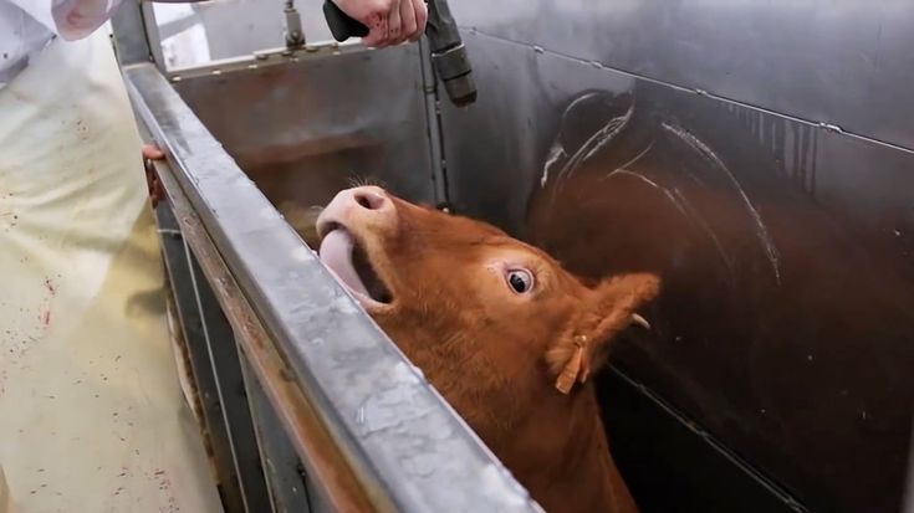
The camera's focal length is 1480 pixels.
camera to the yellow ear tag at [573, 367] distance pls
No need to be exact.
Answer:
1.7 metres.
